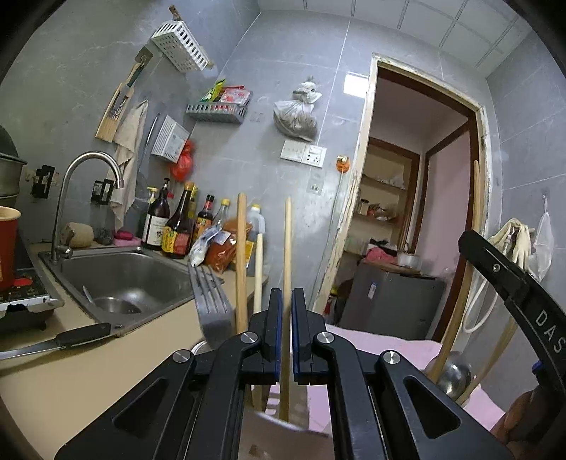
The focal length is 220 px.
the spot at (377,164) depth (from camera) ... 210 cm
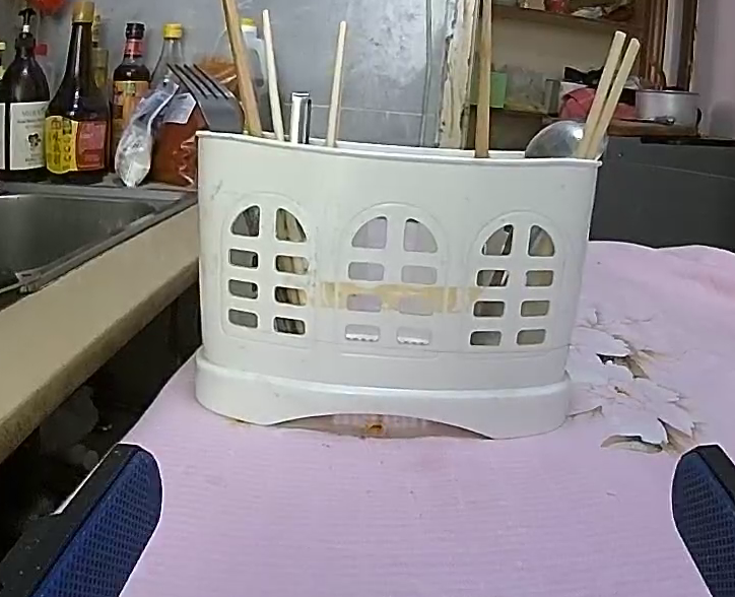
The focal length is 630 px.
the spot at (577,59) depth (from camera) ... 215 cm
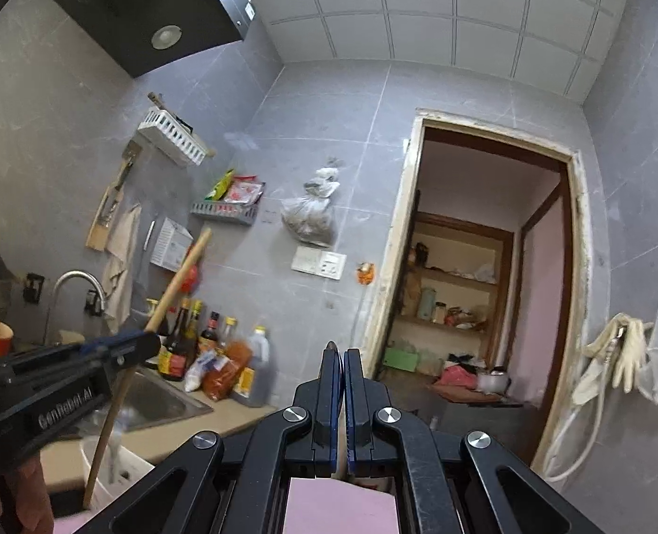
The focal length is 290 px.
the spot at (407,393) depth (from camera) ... 198 cm
